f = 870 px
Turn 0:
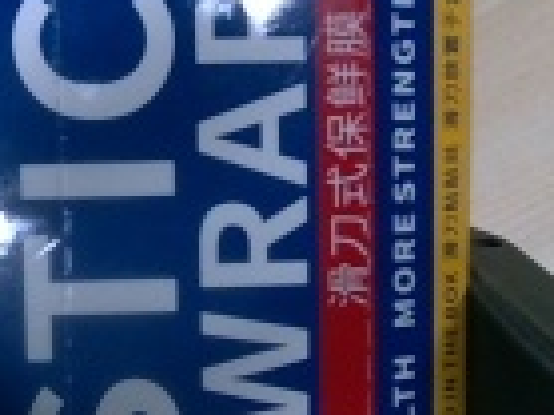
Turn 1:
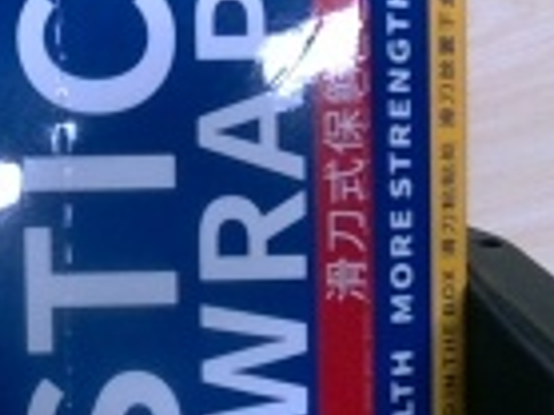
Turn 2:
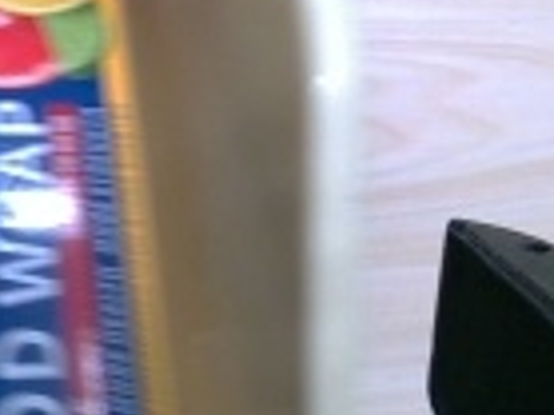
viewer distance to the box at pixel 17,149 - 149 millimeters
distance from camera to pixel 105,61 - 163 millimeters
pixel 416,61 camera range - 337 millimeters
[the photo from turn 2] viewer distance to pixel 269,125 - 164 millimeters
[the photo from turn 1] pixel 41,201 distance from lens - 79 millimeters
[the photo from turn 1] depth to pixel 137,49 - 81 millimeters
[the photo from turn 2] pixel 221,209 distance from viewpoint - 186 millimeters
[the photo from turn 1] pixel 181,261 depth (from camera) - 82 millimeters
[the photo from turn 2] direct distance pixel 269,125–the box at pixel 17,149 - 47 millimeters
